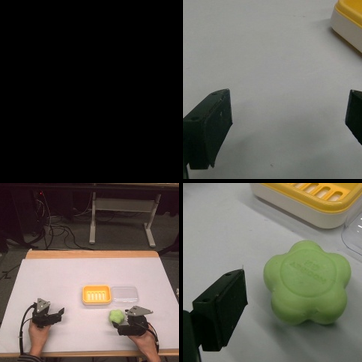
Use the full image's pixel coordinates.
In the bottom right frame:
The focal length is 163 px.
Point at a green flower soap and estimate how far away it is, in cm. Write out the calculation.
Location: (307, 281)
Edge pixels: (265, 282), (348, 282)
Apparent size = 348 - 265 = 83 px
Real size ≈ 5.8 cm
Distance from the camera = focal length × real size / apparent size = 163 × 5.8 / 83 = 11.4 cm
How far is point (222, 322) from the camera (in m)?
0.067
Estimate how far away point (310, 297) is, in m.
0.101
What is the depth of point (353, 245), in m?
0.165
